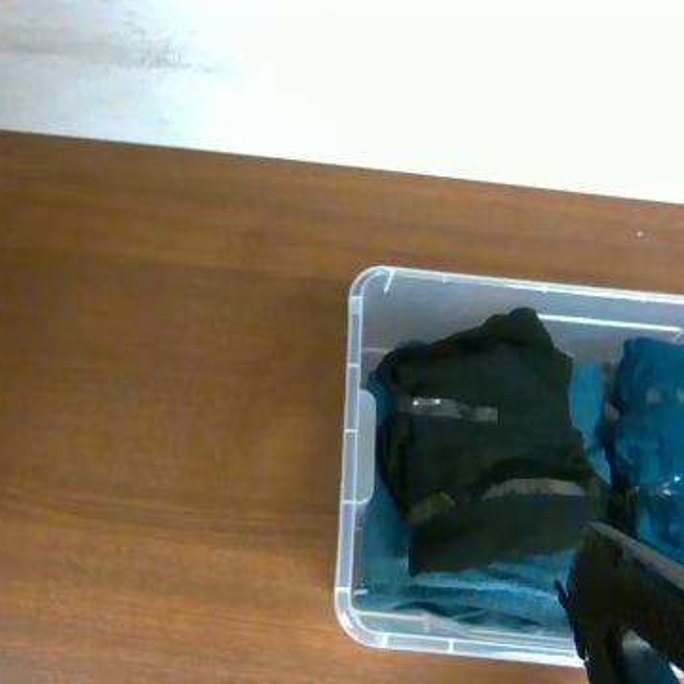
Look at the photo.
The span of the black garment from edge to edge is 15 cm.
